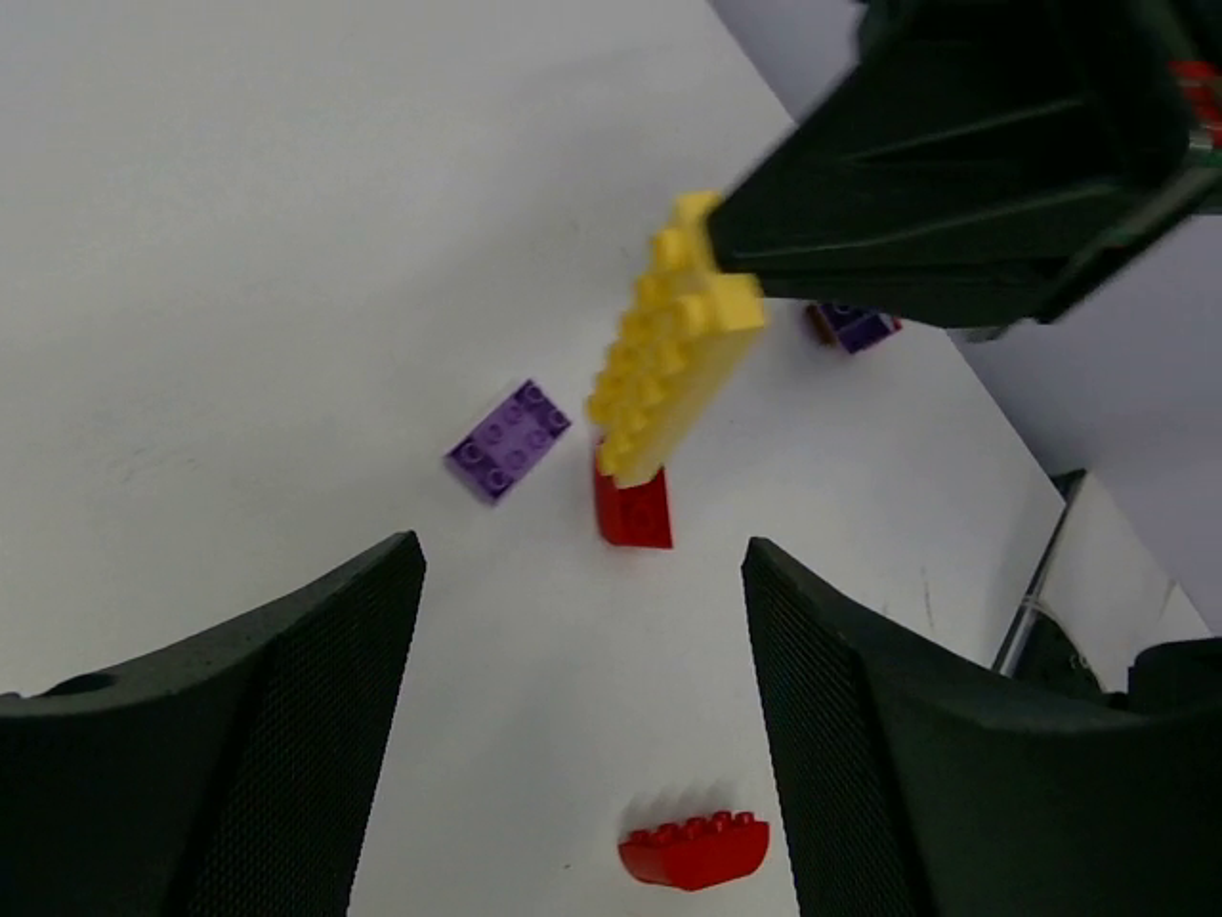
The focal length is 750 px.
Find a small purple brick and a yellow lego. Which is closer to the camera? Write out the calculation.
Small purple brick: at (520, 430), depth ≈ 35.4 cm
Yellow lego: at (694, 319), depth ≈ 14.2 cm
Compare the depths: 14.2 < 35.4
Answer: yellow lego
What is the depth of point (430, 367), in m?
0.360
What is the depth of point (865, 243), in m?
0.140
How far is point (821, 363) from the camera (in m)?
0.523
